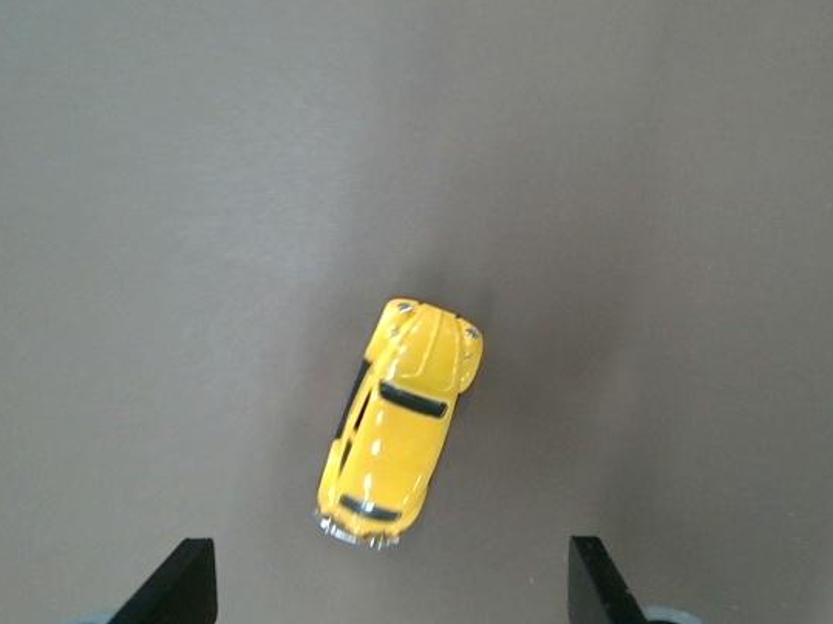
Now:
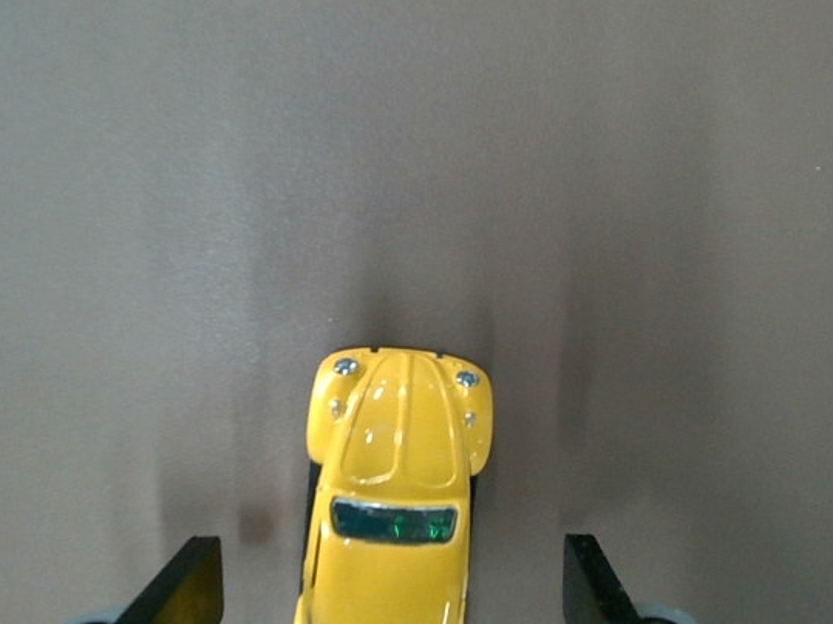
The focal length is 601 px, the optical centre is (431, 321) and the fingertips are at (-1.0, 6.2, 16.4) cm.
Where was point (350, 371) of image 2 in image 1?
[406, 311]
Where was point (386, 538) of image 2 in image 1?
[406, 406]
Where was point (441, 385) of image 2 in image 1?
[456, 333]
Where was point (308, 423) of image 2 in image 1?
[373, 336]
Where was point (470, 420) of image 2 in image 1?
[467, 358]
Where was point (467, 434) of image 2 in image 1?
[463, 365]
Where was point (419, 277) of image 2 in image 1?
[458, 265]
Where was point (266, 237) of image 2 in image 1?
[369, 205]
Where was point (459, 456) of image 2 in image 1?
[456, 376]
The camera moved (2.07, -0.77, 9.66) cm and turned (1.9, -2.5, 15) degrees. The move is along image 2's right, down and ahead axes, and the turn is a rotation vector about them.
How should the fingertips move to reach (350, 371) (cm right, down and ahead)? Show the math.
Match in image 1: (406, 311)
Lens distortion: small
Corrected for the turn = (406, 311) rotated by (-1.9, 2.5, -15) degrees = (433, 334)
Disparity in x = 433 − 350 = 83 px
Pixels from centre = 433 − 431 = 2 px
Depth = (focal length × move right − pixels from centre × move ahead) / disparity = (601 × 2.07 − 2 × 9.66) / 83 = (1244.07 − 19.32) / 83 = 1224.75 / 83 = 14.8 cm
Right of the camera = (x − centre x) × depth / focal length = (350 − 431) × 14.8 / 601 = -2.0 cm
Down from the camera = (y − centre y) × depth / focal length = (371 − 321) × 14.8 / 601 = 1.2 cm
Offset = (right, down, depth) − fingertips = (-2.0, 1.2, 14.8) − (-1.0, 6.2, 16.4) = (-1.0, -5.0, -1.6) cm
Would closing now pinch that exact spot? no
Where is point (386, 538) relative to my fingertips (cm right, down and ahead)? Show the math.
Match in image 1: (406, 406)
Lens distortion: small
Corrected for the turn = (406, 406) rotated by (-1.9, 2.5, -15) degrees = (457, 426)
Disparity in y = 426 − 538 = -112 px
Pixels from centre = 426 − 321 = 105 px
Depth = (focal length × move down − pixels from centre × move ahead) / disparity = (601 × (-0.77) − 105 × 9.66) / (-112) = (-462.77 − 1014.3) / (-112) = -1477.07 / (-112) = 13.2 cm
Right of the camera = (x − centre x) × depth / focal length = (386 − 431) × 13.2 / 601 = -1.0 cm
Down from the camera = (y − centre y) × depth / focal length = (538 − 321) × 13.2 / 601 = 4.8 cm
Offset = (right, down, depth) − fingertips = (-1.0, 4.8, 13.2) − (-1.0, 6.2, 16.4) = (0.0, -1.4, -3.2) cm
Would closing now pinch that exact spot? maybe
